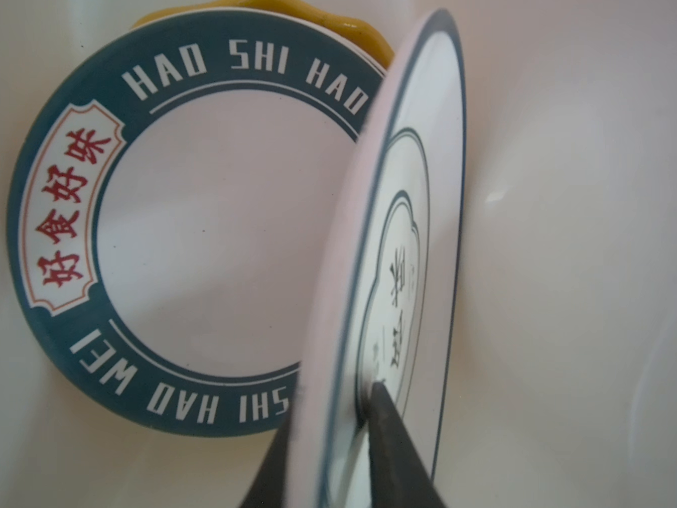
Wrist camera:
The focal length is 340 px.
(1) Check the distance from my fingertips to the lettered plate @ [187, 151].
Solution: 12 cm
